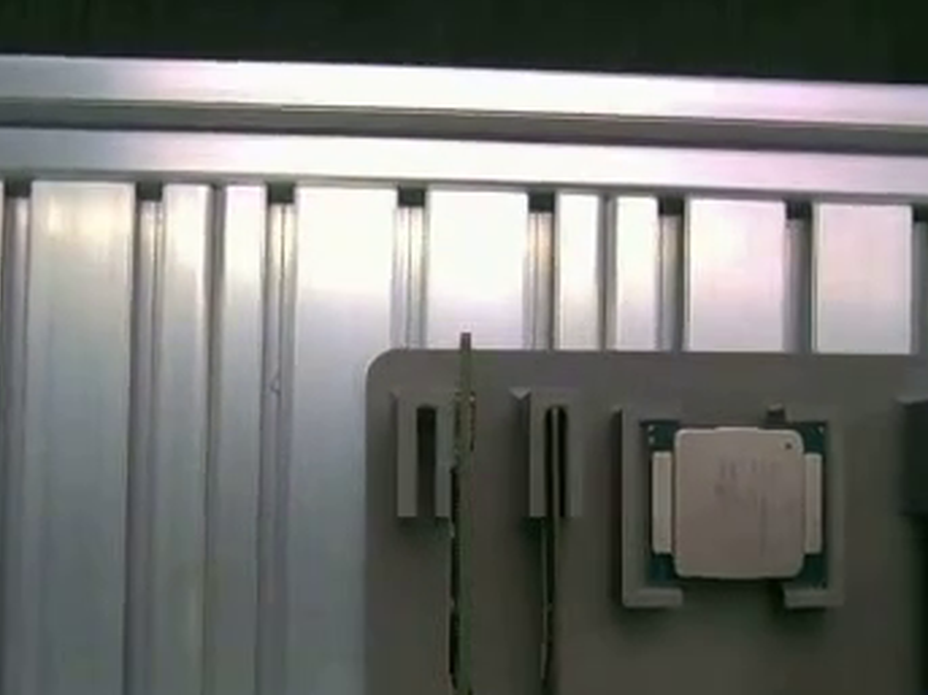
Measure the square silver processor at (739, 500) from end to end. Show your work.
True size ≈ 4.3 cm
Opposite edges: (739, 428), (739, 580)
Apparent size = 580 − 428 = 152 px
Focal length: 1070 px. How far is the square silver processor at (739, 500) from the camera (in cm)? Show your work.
Depth = focal length × true size ÷ apparent size = 1070 × 4.3 ÷ 152 = 30.3 cm
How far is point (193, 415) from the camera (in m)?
0.322
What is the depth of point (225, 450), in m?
0.321
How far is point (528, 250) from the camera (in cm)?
32.8
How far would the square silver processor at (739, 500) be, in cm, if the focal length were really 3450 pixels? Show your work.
Depth = focal length × true size ÷ apparent size = 3450 × 4.3 ÷ 152 = 97.6 cm
